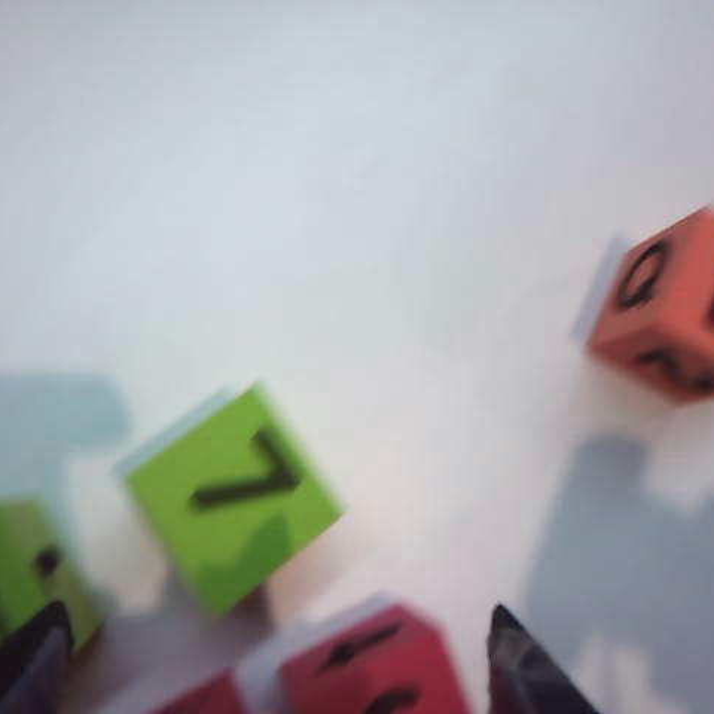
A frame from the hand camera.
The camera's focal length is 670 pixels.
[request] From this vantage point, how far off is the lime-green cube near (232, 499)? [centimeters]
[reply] approx. 20.7 cm
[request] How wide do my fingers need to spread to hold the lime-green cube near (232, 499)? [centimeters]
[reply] approx. 4.9 cm
